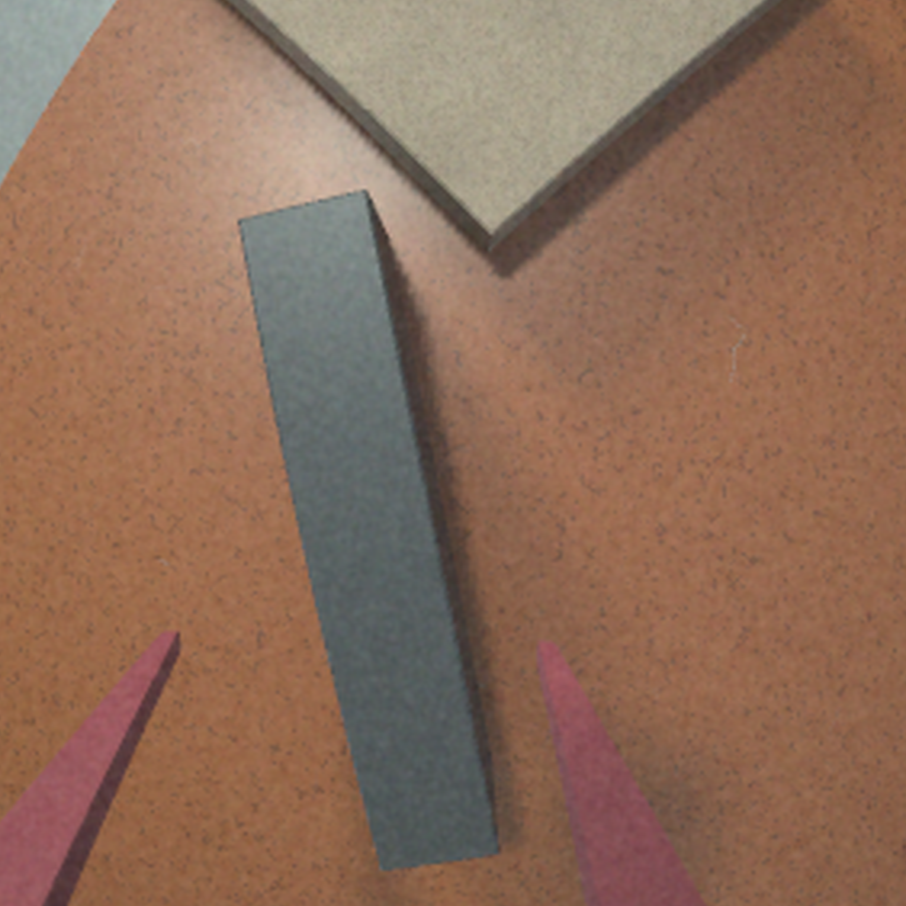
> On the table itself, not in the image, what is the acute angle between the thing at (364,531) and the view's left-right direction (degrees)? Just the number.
79
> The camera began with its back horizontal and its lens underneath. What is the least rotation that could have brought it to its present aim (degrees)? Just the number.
4
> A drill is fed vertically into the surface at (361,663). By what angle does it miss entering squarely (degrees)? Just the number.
0
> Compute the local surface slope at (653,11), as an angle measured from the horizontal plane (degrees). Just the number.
0
